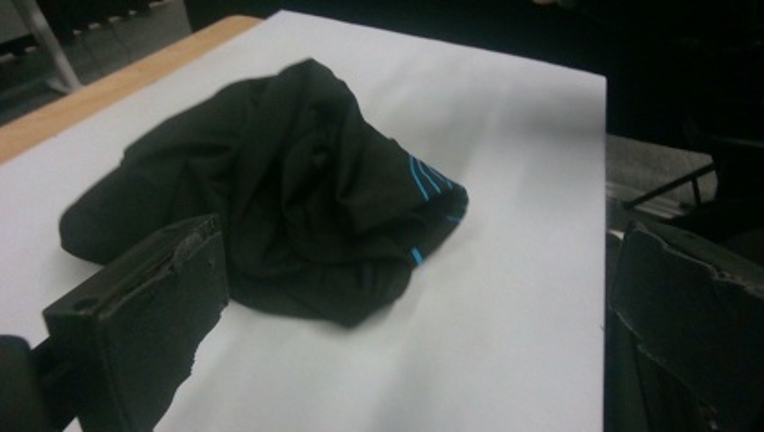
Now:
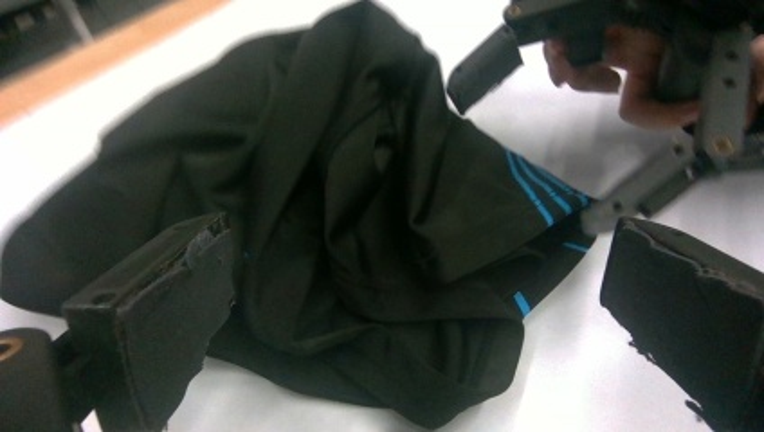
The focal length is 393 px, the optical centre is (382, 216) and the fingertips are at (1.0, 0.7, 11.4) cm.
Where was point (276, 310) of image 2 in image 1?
[250, 253]
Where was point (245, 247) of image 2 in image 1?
[229, 216]
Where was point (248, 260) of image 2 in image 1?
[232, 223]
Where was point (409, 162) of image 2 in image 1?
[337, 162]
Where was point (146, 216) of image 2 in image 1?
[166, 197]
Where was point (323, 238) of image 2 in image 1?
[281, 208]
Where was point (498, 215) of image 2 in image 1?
[394, 192]
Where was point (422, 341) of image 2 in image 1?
[347, 274]
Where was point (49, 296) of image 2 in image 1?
[98, 250]
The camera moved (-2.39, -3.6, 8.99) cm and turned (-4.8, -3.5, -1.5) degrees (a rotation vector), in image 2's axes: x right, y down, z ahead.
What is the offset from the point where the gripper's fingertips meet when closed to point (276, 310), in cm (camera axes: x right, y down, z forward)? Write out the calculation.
In image 1: (250, 253)
Lens distortion: small
Without the rotation = (250, 253) rotated by (4.8, 3.5, 1.5) degrees = (276, 217)
Parallax in y = 217 - 310 = -93 px
Pixels from centre = 217 - 216 = 1 px
Depth = (focal length · move down - pixels from centre · move ahead) / parallax = (393 · (-3.6) - 1 · 8.99) / (-93) = (-1414.8 - 8.99) / (-93) = -1423.79 / (-93) = 15.3 cm
Right of the camera = (x - centre x) · depth / focal length = (276 - 382) · 15.3 / 393 = -4.1 cm
Down from the camera = (y - centre y) · depth / focal length = (310 - 216) · 15.3 / 393 = 3.7 cm
From the fingertips = (right, down, depth) - fingertips = (-4.1, 3.7, 15.3) - (1.0, 0.7, 11.4) = (-5.1, 3.0, 3.9) cm
Would the fingertips close on that exact spot? no
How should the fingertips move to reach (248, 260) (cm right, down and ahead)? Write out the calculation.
In image 1: (232, 223)
Lens distortion: small
Without the rotation = (232, 223) rotated by (4.8, 3.5, 1.5) degrees = (259, 187)
Parallax in y = 187 - 260 = -73 px
Pixels from centre = 187 - 216 = -29 px
Depth = (focal length · move down - pixels from centre · move ahead) / parallax = (393 · (-3.6) - (-29) · 8.99) / (-73) = (-1414.8 - (-260.71)) / (-73) = -1154.09 / (-73) = 15.8 cm
Right of the camera = (x - centre x) · depth / focal length = (248 - 382) · 15.8 / 393 = -5.4 cm
Down from the camera = (y - centre y) · depth / focal length = (260 - 216) · 15.8 / 393 = 1.8 cm
From the fingertips = (right, down, depth) - fingertips = (-5.4, 1.8, 15.8) - (1.0, 0.7, 11.4) = (-6.4, 1.1, 4.4) cm
Would the fingertips close on that exact spot? no
